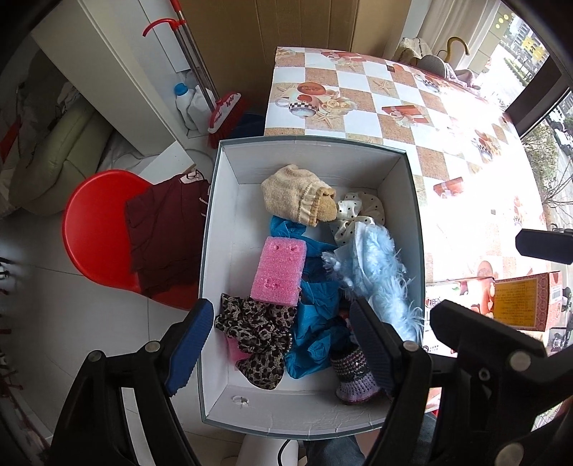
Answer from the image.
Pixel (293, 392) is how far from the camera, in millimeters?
235 mm
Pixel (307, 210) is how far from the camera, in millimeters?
233 mm
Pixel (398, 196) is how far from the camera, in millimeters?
224 mm
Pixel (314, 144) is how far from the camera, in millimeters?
214 mm
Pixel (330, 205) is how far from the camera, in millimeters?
241 mm
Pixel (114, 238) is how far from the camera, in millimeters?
474 mm
